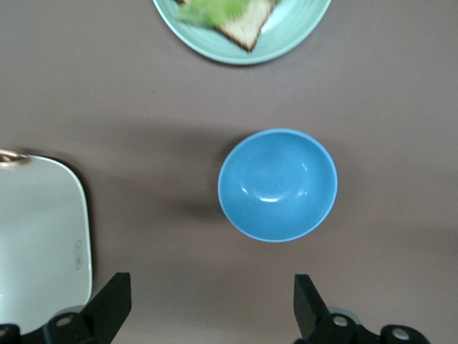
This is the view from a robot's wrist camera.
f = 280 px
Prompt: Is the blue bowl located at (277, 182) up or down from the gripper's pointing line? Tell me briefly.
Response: It's up.

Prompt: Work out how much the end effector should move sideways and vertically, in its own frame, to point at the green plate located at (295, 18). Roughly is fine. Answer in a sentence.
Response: It's 8 cm right and 22 cm up in the gripper's frame.

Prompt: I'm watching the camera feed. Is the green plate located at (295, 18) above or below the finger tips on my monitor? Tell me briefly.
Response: In the image, the green plate located at (295, 18) is above the finger tips.

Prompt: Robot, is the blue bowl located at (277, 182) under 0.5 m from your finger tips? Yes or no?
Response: yes

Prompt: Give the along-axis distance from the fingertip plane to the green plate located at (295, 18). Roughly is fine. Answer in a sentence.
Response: To be level with the green plate located at (295, 18), the gripper must still advance 16 cm.

